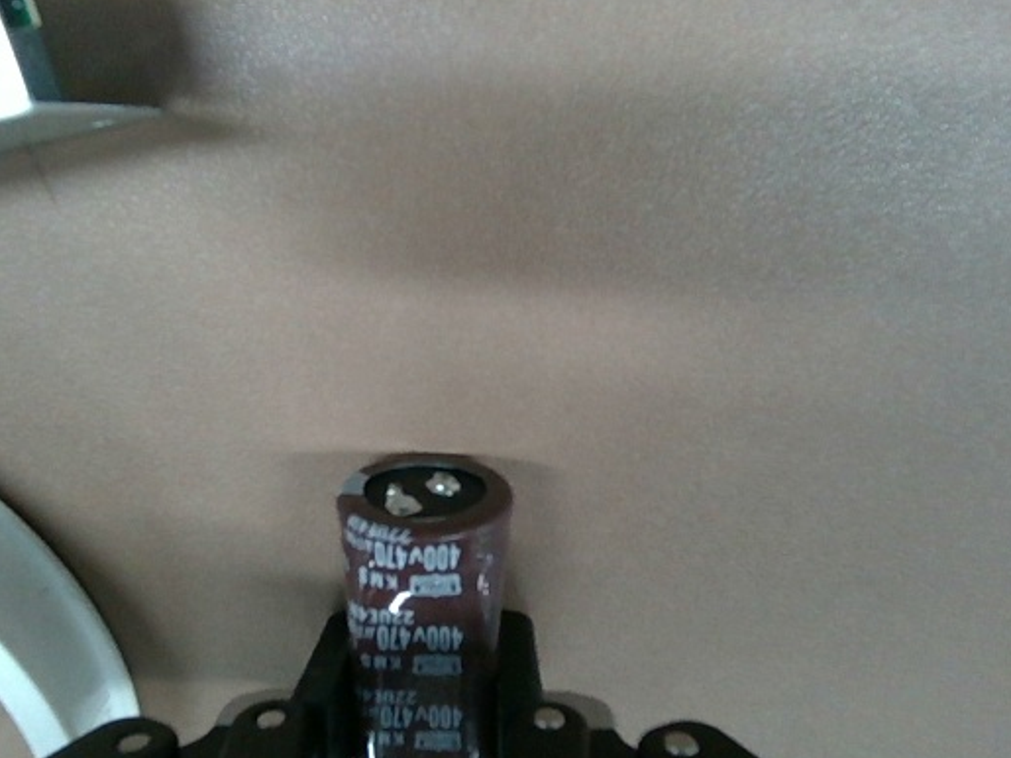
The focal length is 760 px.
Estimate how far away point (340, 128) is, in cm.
12.3
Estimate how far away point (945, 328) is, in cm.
13.6
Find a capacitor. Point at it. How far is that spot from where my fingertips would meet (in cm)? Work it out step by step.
Where the fingertips would meet: at (427, 687), depth ≈ 16.4 cm
Capacitor: at (423, 635), depth ≈ 12.4 cm
Forward = object depth - fingertip depth = 12.4 - 16.4 = -4.0 cm
Right of the fingertips ≈ 0.2 cm
Down from the fingertips ≈ -2.4 cm
Distance = √(forward² + right² + down²) = √((-4.0)² + 0.2² + (-2.4)²) = 4.7 cm
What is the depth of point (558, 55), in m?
0.12
